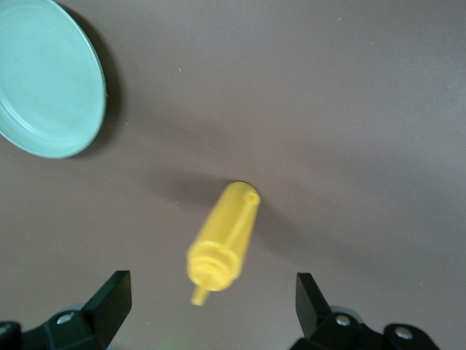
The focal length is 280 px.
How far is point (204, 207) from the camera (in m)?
0.394
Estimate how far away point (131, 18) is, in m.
0.317
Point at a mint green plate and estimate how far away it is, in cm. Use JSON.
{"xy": [52, 82], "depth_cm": 36.2}
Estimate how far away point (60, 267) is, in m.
0.504
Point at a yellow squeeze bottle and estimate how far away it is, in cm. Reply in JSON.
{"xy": [217, 251], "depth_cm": 24.0}
